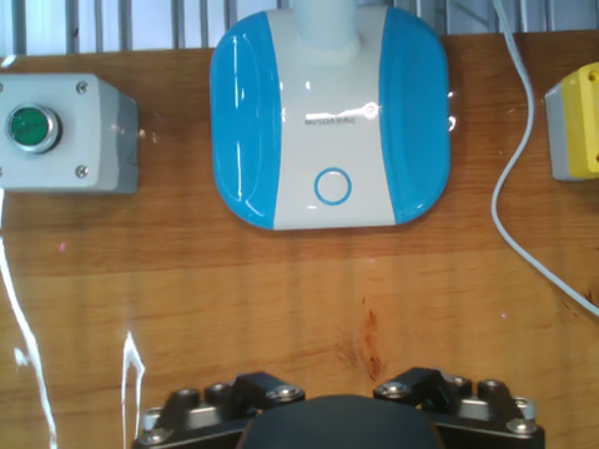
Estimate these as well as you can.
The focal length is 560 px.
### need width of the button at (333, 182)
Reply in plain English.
Somewhere near 2.5 centimeters.

